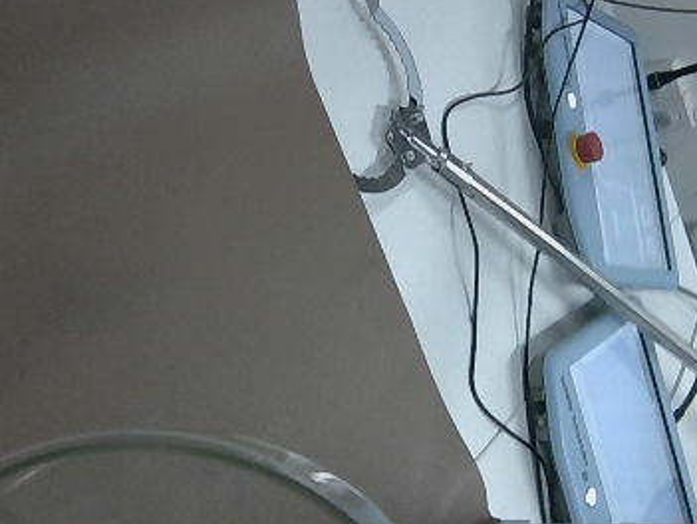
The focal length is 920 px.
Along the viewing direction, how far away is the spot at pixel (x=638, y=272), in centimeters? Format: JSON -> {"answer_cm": 92.8}
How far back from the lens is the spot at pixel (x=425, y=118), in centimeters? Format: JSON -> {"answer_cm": 74.3}
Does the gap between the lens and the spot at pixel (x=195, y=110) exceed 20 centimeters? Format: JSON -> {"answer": true}
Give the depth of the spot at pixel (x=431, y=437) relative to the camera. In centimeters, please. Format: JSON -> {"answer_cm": 50.8}
